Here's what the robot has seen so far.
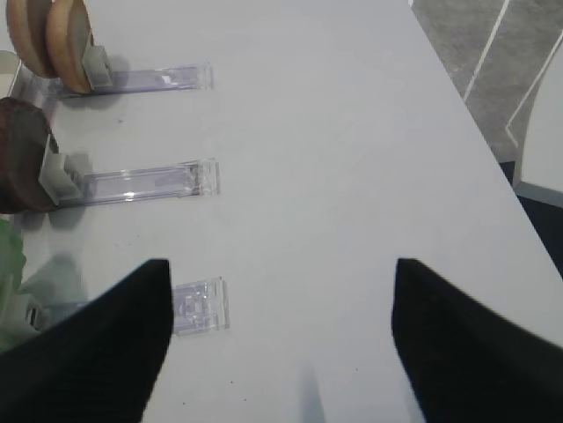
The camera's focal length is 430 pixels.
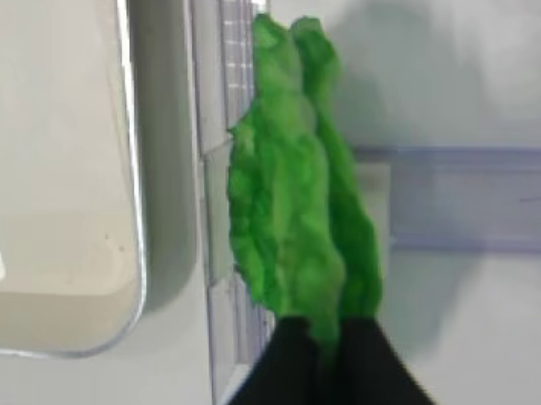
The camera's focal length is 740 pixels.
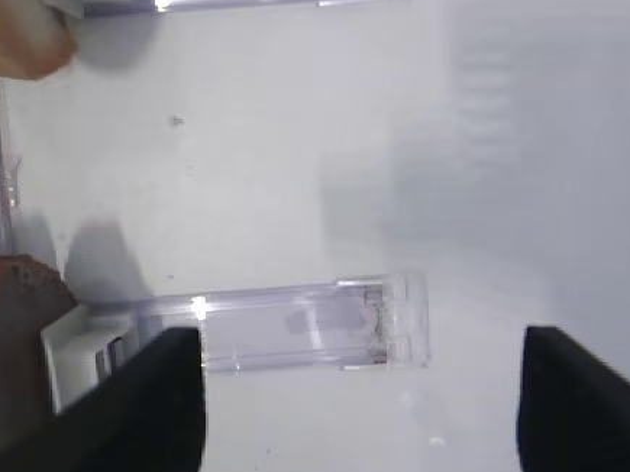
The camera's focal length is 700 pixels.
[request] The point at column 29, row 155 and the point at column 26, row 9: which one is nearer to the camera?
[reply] The point at column 26, row 9
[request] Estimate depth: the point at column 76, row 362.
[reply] 10 inches
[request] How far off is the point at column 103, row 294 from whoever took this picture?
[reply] 12 inches
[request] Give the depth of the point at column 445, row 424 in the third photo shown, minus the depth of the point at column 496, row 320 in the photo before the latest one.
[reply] 3 inches
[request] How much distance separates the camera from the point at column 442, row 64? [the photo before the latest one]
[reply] 8 inches
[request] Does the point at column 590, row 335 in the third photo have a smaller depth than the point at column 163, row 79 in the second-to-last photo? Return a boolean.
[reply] False
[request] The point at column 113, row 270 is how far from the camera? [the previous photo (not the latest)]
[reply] 10 inches
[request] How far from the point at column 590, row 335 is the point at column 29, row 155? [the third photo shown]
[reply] 9 inches
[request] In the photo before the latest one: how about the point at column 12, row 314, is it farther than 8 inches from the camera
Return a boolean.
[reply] True
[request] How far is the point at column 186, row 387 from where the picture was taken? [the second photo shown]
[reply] 10 inches
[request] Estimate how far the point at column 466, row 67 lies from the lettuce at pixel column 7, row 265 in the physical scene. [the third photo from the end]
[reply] 69 inches
